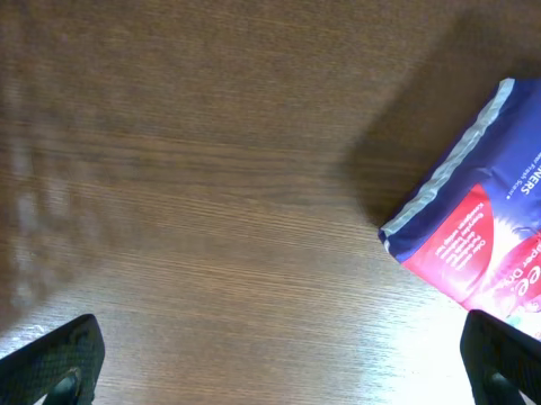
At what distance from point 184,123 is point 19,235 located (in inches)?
5.80

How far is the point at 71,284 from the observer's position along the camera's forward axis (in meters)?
0.279

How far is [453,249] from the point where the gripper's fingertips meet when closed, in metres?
0.153

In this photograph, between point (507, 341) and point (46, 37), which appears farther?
point (46, 37)

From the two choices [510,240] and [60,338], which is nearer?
[60,338]

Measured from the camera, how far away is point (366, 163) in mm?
254

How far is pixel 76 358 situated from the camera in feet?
0.280

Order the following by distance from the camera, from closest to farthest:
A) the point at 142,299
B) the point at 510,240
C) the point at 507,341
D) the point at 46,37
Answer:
the point at 507,341
the point at 510,240
the point at 46,37
the point at 142,299

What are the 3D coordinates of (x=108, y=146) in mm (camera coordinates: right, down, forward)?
(-111, -38, 255)

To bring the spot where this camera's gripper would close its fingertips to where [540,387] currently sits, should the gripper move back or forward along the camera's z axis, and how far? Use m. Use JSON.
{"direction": "back", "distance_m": 0.030}

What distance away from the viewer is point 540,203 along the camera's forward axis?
20.0 centimetres

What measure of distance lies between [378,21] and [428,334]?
0.235m

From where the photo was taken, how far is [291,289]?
0.909 ft

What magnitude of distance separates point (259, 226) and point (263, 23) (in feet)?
0.449

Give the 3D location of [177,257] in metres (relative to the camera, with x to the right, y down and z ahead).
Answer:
(-0.068, 0.040, 0.273)

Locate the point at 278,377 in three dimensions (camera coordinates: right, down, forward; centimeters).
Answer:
(0.7, 14.2, 29.5)

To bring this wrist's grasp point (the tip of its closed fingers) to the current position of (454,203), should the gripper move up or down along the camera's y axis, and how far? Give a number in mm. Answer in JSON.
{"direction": "up", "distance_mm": 34}

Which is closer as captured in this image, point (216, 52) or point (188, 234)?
point (216, 52)

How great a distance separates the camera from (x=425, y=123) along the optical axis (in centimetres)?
24.7

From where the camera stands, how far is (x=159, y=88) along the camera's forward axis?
245 millimetres

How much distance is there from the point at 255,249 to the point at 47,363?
0.648 ft

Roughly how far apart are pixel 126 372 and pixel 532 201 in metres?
0.312

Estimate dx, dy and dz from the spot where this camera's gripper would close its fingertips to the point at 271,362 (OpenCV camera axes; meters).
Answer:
(-0.002, 0.095, 0.197)

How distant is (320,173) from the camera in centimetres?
25.7

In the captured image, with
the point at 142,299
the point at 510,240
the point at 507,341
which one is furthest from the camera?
the point at 142,299

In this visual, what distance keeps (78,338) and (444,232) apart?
18.9 centimetres

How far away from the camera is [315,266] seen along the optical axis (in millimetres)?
272
